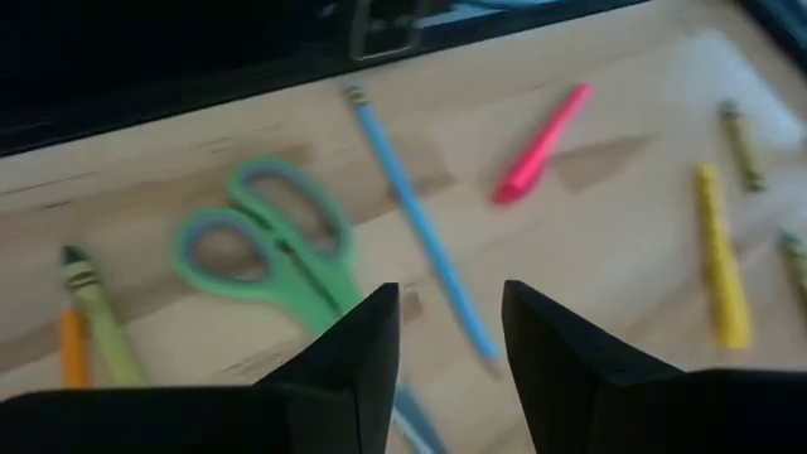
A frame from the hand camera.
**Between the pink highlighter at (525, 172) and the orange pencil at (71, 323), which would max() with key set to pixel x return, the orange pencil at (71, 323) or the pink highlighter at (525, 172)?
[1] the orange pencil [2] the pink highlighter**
[2] the pink highlighter

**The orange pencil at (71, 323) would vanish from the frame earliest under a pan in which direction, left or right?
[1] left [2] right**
[2] right

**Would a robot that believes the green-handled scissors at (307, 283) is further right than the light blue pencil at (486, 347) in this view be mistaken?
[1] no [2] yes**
[2] yes

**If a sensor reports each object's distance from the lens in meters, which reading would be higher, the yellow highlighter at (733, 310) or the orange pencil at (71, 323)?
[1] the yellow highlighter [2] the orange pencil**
[1] the yellow highlighter

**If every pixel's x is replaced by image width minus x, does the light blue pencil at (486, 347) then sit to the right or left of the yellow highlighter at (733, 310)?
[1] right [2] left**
[1] right

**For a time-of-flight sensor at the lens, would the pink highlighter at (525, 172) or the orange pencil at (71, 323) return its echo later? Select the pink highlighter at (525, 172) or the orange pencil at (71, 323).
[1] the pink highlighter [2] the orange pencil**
[1] the pink highlighter

